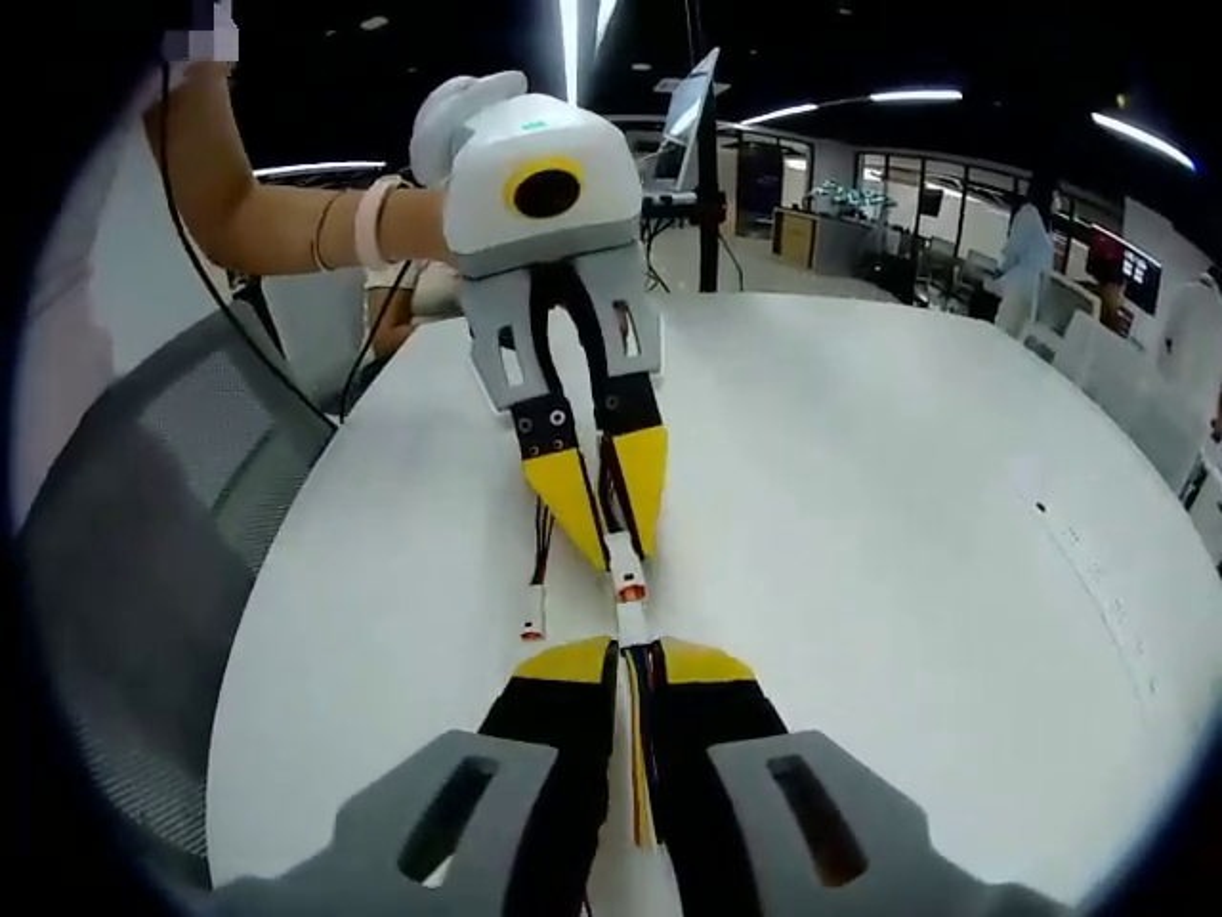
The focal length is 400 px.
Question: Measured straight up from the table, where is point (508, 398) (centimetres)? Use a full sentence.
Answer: Relative to the table, the height of point (508, 398) is 9 cm.

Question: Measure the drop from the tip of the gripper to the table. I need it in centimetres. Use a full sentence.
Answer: The fingertips are 4 cm off the table.

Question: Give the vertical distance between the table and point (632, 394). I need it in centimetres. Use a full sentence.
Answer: Measured up from the table, point (632, 394) is at 9 cm.

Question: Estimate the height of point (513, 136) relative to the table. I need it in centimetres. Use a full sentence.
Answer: Relative to the table, the height of point (513, 136) is 19 cm.

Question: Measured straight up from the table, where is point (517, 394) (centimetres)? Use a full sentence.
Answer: Relative to the table, the height of point (517, 394) is 9 cm.

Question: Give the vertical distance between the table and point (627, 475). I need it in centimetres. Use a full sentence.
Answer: Relative to the table, the height of point (627, 475) is 7 cm.

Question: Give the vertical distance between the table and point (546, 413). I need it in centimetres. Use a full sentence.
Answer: Point (546, 413) is 8 cm above the table.

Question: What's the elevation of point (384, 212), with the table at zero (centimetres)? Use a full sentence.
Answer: Relative to the table, the height of point (384, 212) is 17 cm.

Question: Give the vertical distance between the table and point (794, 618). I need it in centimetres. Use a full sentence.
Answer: Measured up from the table, point (794, 618) is at 0 cm.

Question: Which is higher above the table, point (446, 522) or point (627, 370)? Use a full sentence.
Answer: Of point (446, 522) and point (627, 370), point (627, 370) is higher.

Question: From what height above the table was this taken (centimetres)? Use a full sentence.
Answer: The camera is 16 cm above the table.

